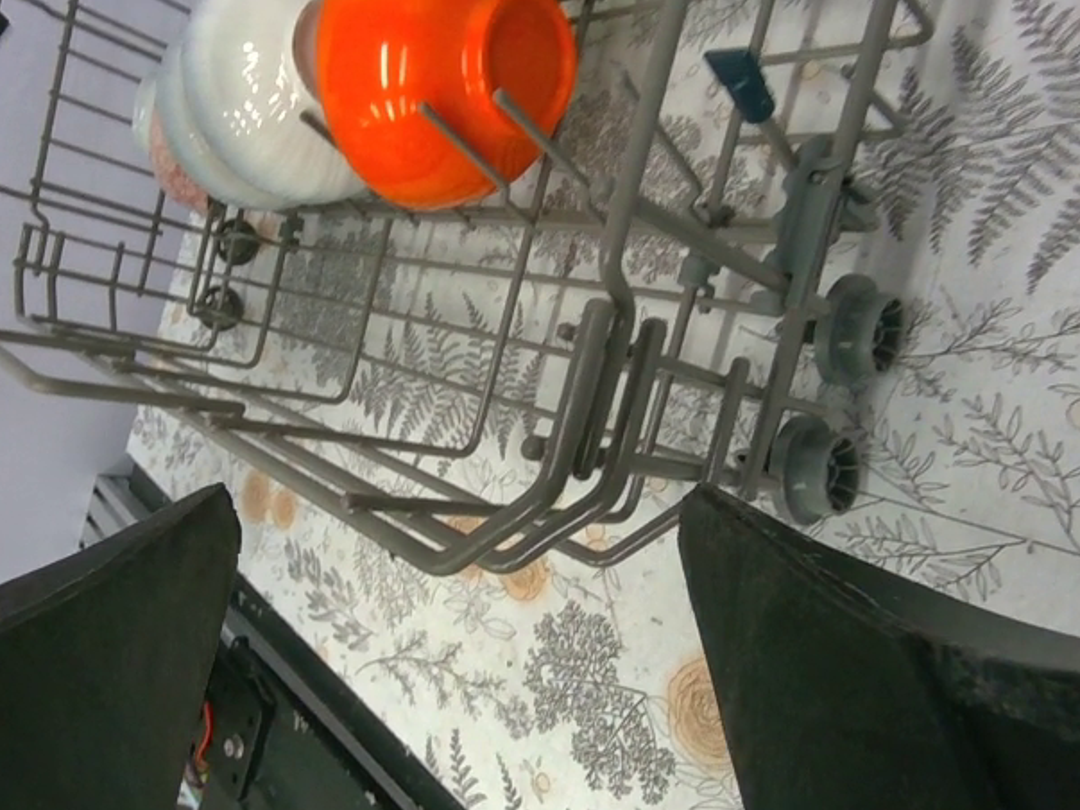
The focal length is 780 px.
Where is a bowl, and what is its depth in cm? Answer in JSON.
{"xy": [434, 33], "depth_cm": 26.7}
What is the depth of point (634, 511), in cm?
31.8
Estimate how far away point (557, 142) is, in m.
0.384
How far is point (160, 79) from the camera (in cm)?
41.6
